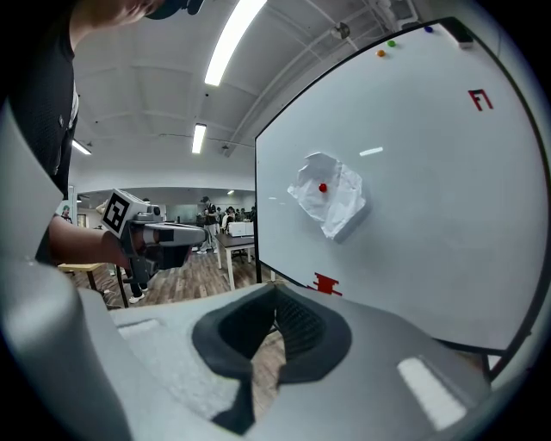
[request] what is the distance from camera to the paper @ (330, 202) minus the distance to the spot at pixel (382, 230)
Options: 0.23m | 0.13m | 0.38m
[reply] 0.13m
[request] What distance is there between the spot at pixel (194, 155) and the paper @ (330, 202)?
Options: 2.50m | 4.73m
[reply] 4.73m
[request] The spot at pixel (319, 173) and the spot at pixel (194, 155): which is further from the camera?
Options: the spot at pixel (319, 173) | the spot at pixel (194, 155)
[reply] the spot at pixel (194, 155)
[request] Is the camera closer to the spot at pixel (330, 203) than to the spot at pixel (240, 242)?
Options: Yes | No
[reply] Yes
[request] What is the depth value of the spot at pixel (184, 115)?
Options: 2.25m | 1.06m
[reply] 2.25m
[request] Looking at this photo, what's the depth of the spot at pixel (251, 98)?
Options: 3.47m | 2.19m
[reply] 2.19m
